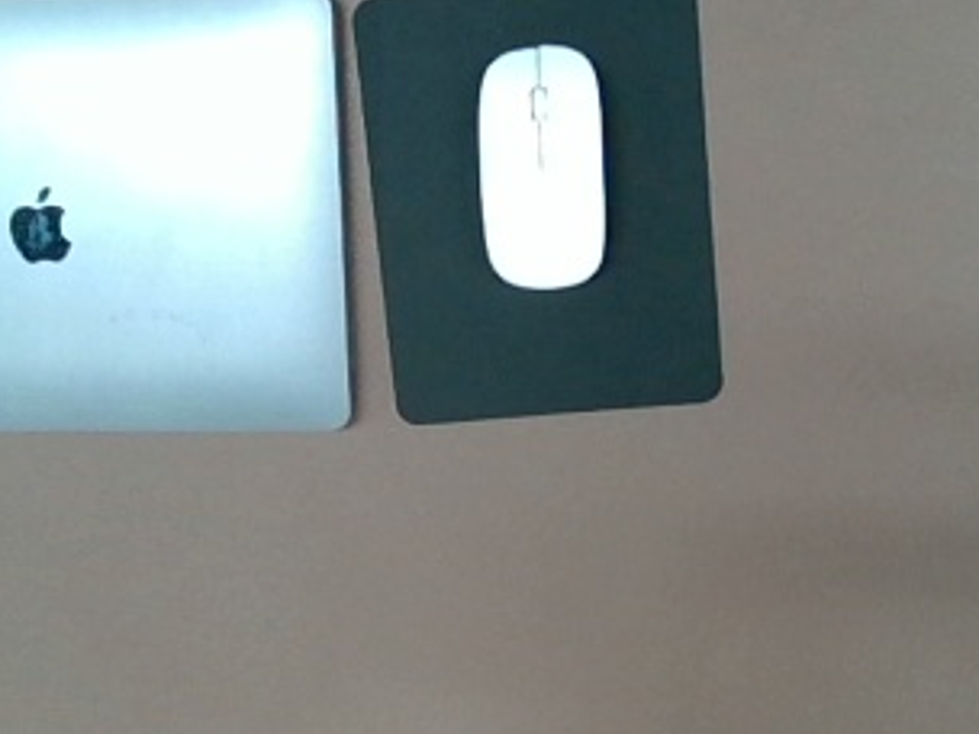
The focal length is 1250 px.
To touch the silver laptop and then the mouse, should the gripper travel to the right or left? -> right
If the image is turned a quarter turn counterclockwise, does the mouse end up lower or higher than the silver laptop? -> higher
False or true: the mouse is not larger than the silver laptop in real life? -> true
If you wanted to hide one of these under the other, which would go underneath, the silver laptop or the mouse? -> the mouse
